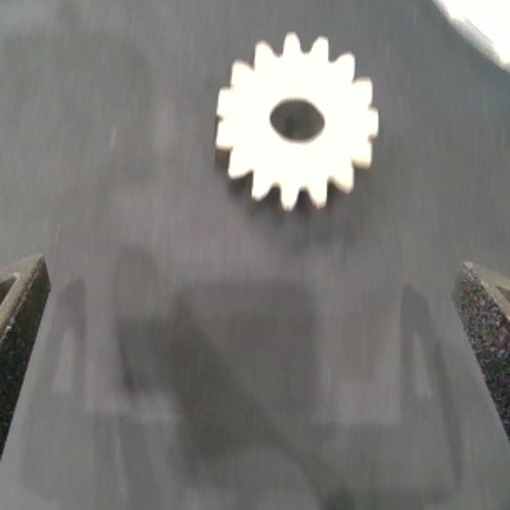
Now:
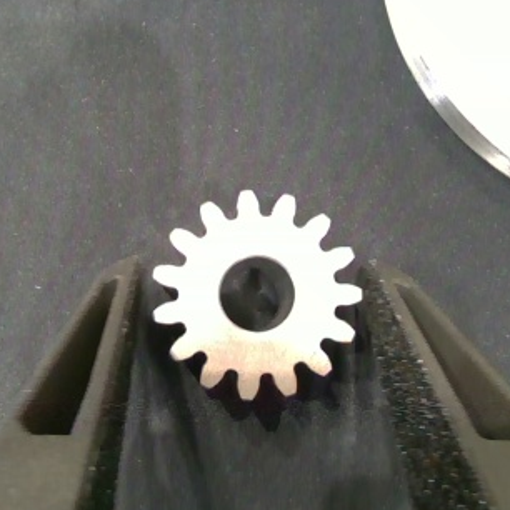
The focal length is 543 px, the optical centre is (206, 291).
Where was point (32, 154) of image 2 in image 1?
[107, 31]
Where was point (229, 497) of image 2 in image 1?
[263, 312]
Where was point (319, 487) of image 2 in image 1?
[336, 306]
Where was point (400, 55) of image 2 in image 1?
out of view
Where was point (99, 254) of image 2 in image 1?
[160, 113]
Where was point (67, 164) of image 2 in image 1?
[135, 40]
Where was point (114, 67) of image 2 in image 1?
out of view
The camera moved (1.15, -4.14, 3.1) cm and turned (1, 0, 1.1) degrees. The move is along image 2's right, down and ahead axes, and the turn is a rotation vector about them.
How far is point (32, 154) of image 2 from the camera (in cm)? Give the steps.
Match in image 1: (107, 31)
Lens distortion: small
Corrected for the turn = (107, 31) rotated by (-1, 0, -1.1) degrees = (103, 44)
Shift in y = 44 − 154 = -110 px
Pixels from centre = 44 − 291 = -247 px
Depth = (focal length × move down − pixels from centre × move ahead) ÷ shift = (543 × (-4.14) − (-247) × 3.1) ÷ (-110) = (-2248.02 − (-765.7)) ÷ (-110) = -1482.32 ÷ (-110) = 13.5 cm
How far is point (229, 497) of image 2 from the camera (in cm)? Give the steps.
Match in image 1: (263, 312)
Lens distortion: small
Corrected for the turn = (263, 312) rotated by (-1, 0, -1.1) degrees = (264, 320)
Shift in y = 320 − 497 = -177 px
Pixels from centre = 320 − 291 = 29 px
Depth = (focal length × move down − pixels from centre × move ahead) ÷ shift = (543 × (-4.14) − 29 × 3.1) ÷ (-177) = (-2248.02 − 89.9) ÷ (-177) = -2337.92 ÷ (-177) = 13.2 cm
